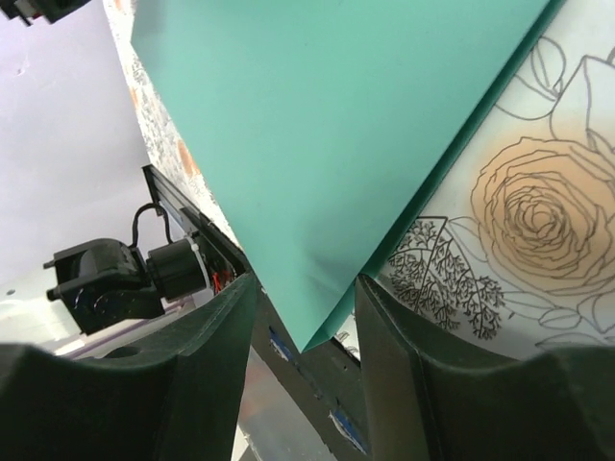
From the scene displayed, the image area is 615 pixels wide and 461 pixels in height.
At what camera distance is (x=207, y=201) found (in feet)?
1.197

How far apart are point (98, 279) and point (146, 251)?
1.283ft

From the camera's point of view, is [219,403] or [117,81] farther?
[117,81]

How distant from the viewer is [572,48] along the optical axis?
7.2cm

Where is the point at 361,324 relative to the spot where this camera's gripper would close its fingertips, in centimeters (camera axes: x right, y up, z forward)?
(2.0, -1.1, -2.2)

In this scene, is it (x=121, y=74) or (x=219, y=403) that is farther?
(x=121, y=74)

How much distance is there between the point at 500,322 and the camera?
4.30 inches

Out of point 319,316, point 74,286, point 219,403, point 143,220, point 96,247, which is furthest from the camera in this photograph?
point 143,220

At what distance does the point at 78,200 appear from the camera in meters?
0.617

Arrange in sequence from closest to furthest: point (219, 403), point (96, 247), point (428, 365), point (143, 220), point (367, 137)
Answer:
1. point (428, 365)
2. point (219, 403)
3. point (367, 137)
4. point (96, 247)
5. point (143, 220)

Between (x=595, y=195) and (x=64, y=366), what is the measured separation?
96 mm

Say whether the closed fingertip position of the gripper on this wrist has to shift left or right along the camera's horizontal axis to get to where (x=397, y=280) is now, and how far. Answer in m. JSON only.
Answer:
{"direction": "right", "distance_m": 0.036}

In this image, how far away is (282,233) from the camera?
19.4cm

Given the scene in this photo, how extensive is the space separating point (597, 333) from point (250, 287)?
98 millimetres

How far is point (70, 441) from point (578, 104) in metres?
0.099

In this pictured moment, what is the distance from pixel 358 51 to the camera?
0.119 m

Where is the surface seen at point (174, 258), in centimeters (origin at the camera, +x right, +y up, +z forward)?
(-14.1, -2.5, 39.8)

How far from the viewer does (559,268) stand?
0.291 ft

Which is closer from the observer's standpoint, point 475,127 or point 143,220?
point 475,127

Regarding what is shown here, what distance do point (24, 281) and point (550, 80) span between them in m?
0.412

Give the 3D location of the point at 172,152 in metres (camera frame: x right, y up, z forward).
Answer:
(-0.156, 0.095, 0.434)

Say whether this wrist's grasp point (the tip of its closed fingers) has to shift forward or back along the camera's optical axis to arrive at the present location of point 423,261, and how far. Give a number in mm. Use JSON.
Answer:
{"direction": "back", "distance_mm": 20}

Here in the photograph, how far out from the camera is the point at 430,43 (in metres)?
0.098

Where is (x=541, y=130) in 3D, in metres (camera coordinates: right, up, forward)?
(0.051, 0.023, 0.082)

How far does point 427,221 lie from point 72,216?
66.0 centimetres

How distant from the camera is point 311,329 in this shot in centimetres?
19.3

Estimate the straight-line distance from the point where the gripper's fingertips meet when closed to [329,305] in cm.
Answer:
3.0
